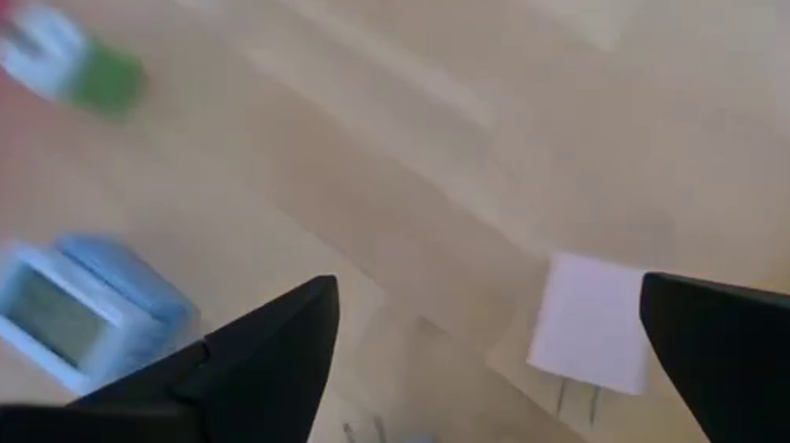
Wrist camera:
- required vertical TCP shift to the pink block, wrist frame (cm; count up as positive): -4
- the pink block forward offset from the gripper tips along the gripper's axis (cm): 6
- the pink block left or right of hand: right
